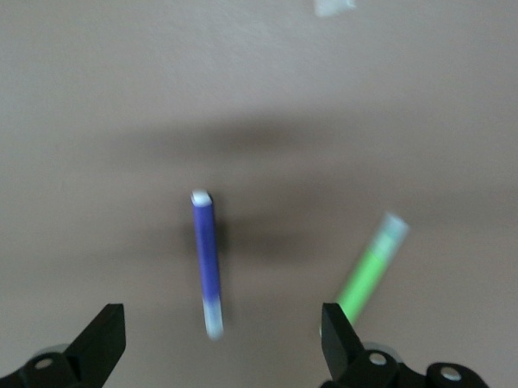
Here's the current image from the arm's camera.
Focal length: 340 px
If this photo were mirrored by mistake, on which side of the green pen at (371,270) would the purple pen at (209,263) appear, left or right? right
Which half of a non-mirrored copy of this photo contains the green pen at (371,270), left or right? right
